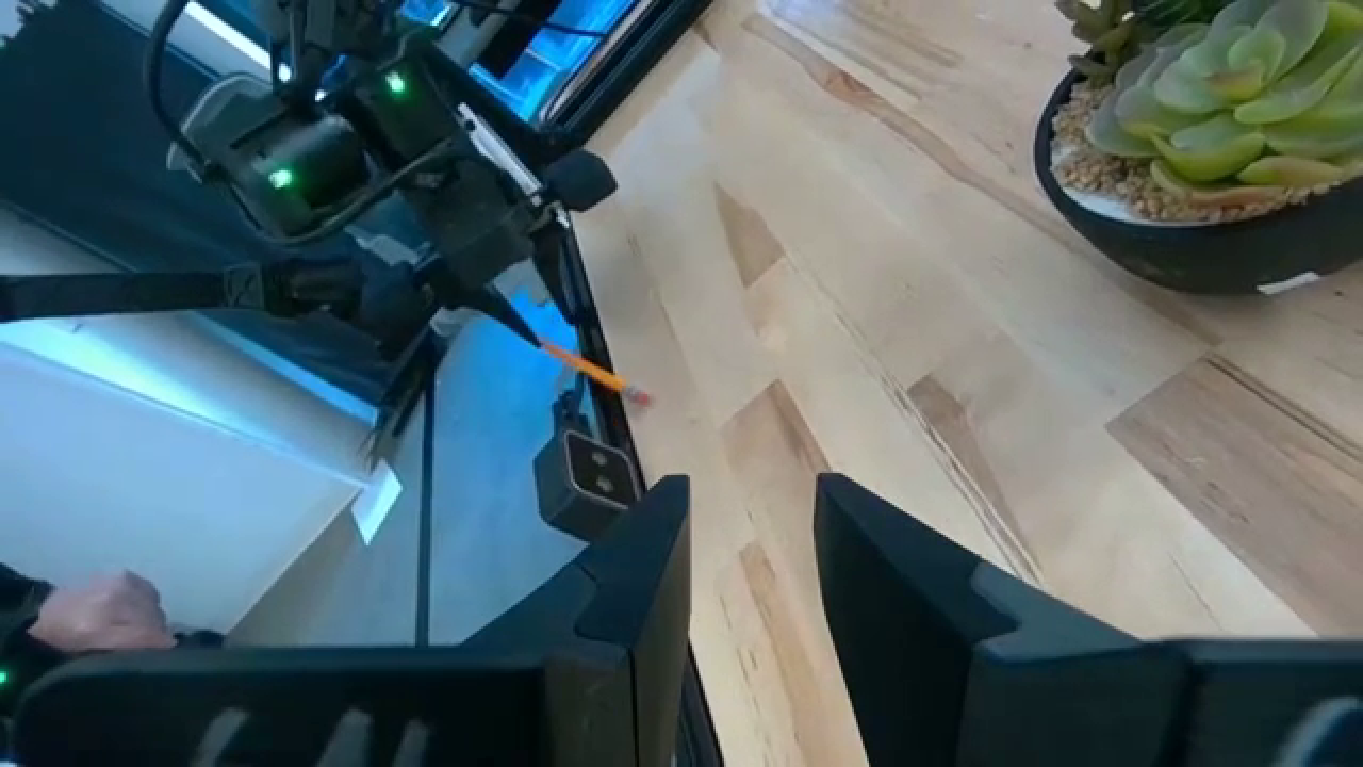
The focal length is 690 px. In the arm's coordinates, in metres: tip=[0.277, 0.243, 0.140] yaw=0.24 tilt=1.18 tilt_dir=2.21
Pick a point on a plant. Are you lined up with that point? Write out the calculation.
Plant: at (1232, 105)
Spot straight below the gripper: (1095, 684)
Error right in the picture ≈ 0.092 m
Error up in the picture ≈ 0.103 m
Picture right, in the arm's axes = (cos(yaw), sin(yaw)) = (cos(0.24), sin(0.24)) = (0.971, 0.238)
Picture up, in the arm's axes = (-sin(yaw), cos(yaw)) = (-0.238, 0.971)
Move = error right × picture right + error up × picture up = 0.092 × (0.971, 0.238) + 0.103 × (-0.238, 0.971) = (0.065, 0.122) m
Goal = tip + move = (0.277, 0.243) + (0.065, 0.122) = (0.342, 0.365) m
Distance to move = √(0.065² + 0.122²) = 0.138 m
Lined up (within 0.02 m)? 0.138 ≥ 0.02, so no
